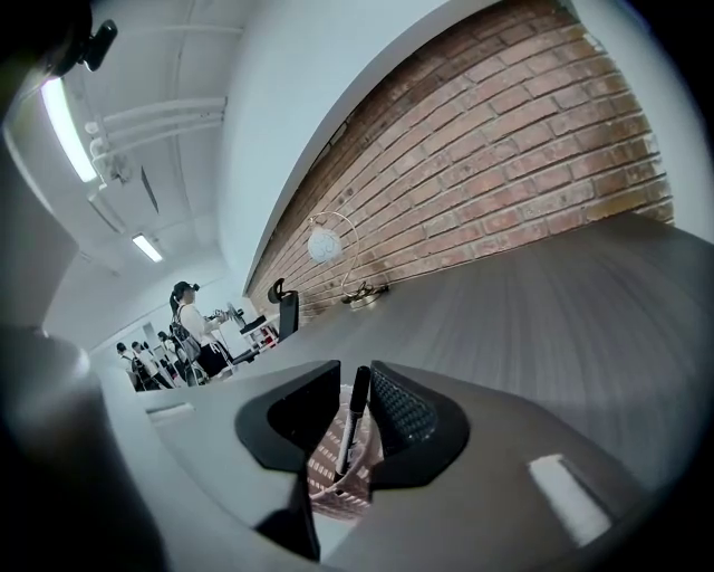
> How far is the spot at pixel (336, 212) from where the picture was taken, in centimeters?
76.8cm.
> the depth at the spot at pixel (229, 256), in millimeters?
2852mm.
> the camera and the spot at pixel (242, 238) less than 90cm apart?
No.
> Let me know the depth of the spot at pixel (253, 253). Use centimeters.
150.8cm.
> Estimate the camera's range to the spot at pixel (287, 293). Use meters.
1.210m.
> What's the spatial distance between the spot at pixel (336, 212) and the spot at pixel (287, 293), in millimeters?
746mm.
